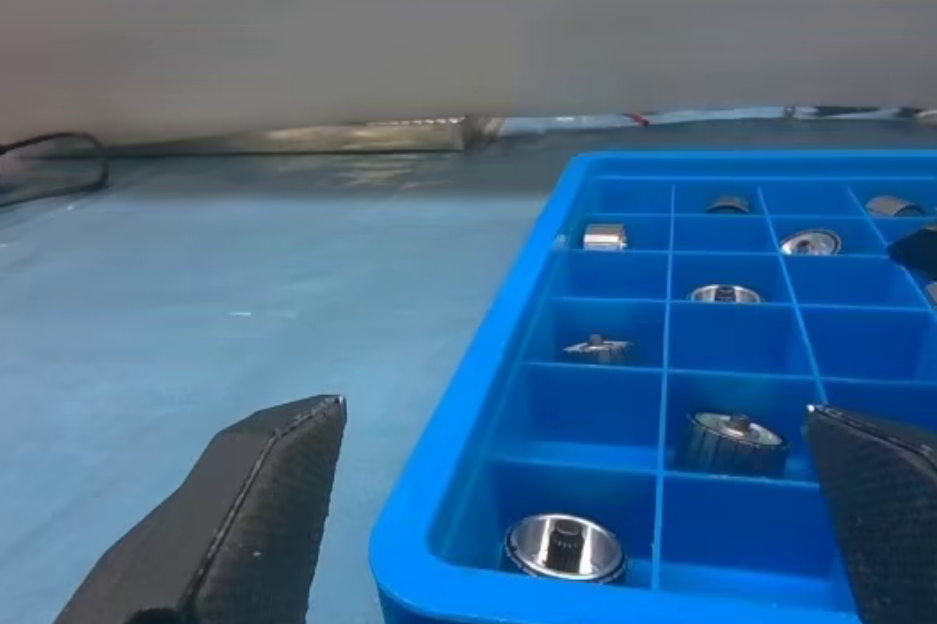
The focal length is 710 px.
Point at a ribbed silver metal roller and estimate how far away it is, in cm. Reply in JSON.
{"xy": [729, 443], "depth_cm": 22.1}
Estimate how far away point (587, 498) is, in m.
0.200
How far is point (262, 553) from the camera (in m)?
0.074
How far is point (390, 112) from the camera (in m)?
0.733
